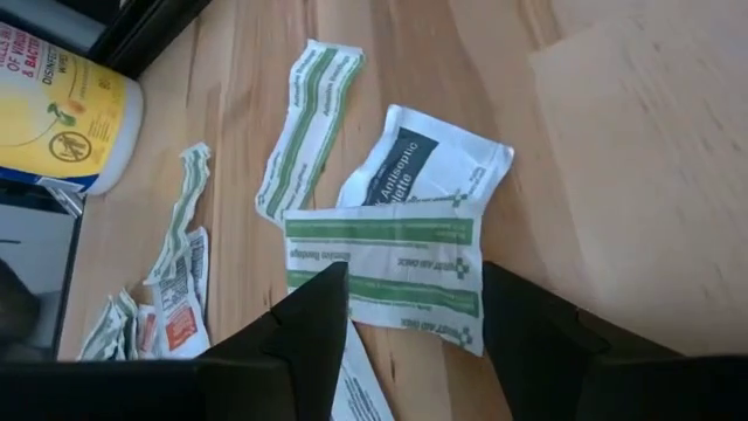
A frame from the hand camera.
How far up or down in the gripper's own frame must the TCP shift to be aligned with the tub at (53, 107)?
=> up: 3.1cm
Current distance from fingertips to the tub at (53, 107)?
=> 29.7cm
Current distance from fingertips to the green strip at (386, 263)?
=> 2.1cm
